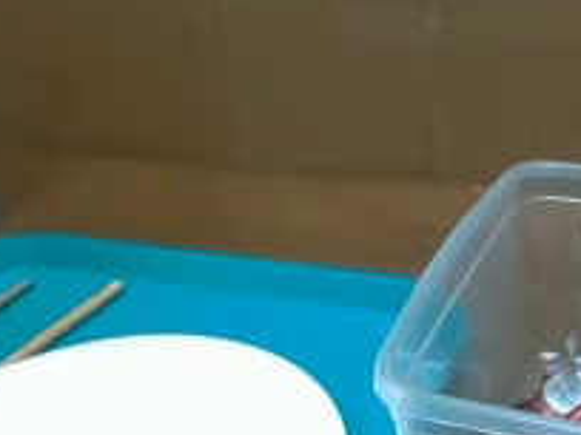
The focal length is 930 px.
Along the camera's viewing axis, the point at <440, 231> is 57.1 cm out.
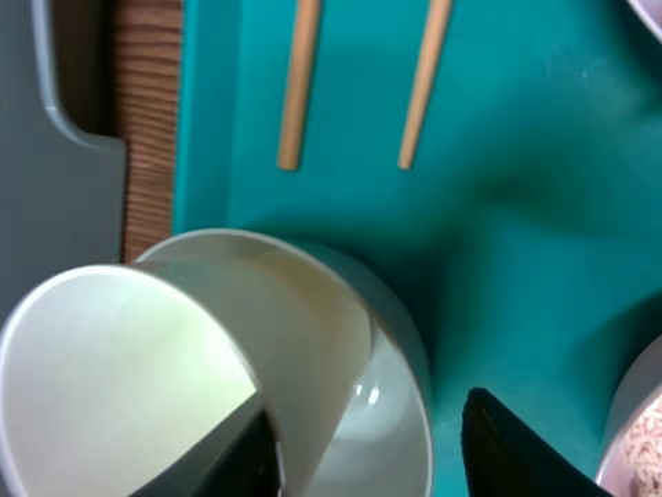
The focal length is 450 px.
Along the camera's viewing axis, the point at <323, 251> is 16.0 cm out.
